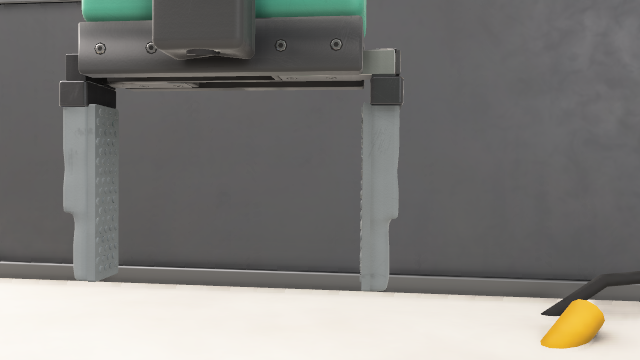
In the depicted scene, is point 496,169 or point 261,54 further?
point 496,169

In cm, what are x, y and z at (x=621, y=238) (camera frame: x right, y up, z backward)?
(40.8, -7.9, -68.7)

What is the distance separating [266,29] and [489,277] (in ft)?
1.970

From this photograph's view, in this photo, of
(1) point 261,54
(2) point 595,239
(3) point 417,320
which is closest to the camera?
(1) point 261,54

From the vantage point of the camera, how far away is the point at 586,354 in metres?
0.474

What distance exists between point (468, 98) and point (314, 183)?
246 millimetres

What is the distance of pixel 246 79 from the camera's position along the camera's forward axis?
0.699ft

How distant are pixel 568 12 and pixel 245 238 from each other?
0.549 m

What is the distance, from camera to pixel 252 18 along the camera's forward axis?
0.184 metres

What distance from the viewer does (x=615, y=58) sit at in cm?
68.4

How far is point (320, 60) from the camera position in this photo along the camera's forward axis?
7.41 inches

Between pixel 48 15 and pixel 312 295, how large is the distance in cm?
57.9

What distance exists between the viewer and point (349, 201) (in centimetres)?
72.7

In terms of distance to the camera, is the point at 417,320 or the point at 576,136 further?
the point at 576,136

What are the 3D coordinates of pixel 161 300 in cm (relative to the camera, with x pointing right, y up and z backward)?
(-20.4, -15.5, -65.4)

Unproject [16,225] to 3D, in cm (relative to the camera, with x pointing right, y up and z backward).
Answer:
(-46.8, -7.0, -78.4)

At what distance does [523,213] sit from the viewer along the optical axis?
0.700m

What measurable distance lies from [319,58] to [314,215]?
0.553 metres

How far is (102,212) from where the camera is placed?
0.217 m

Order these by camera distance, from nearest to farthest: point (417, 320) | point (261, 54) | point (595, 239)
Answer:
point (261, 54) < point (417, 320) < point (595, 239)

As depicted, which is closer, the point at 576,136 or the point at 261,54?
the point at 261,54

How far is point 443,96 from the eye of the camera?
710 mm

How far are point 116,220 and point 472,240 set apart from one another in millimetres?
571
